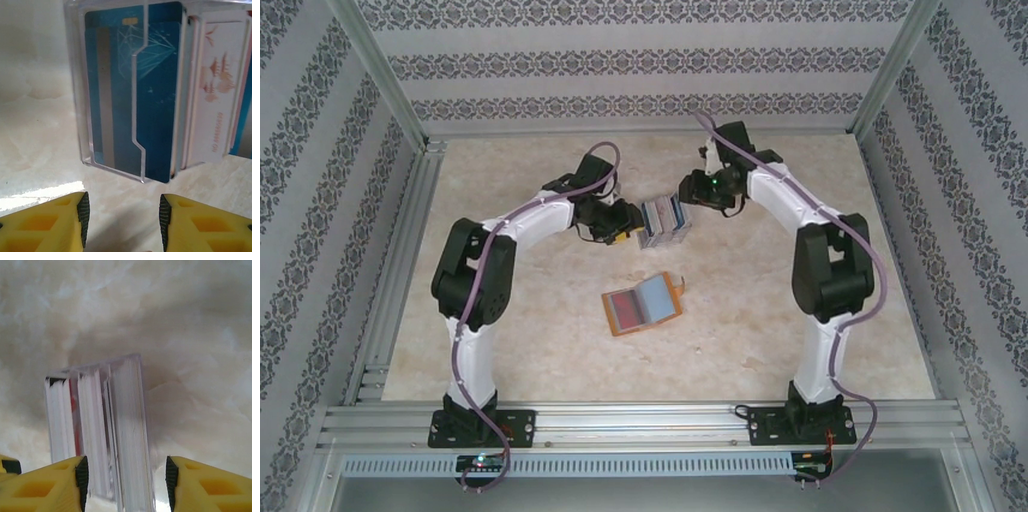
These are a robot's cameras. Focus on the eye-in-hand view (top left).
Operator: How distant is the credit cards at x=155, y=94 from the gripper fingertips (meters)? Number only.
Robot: 0.054
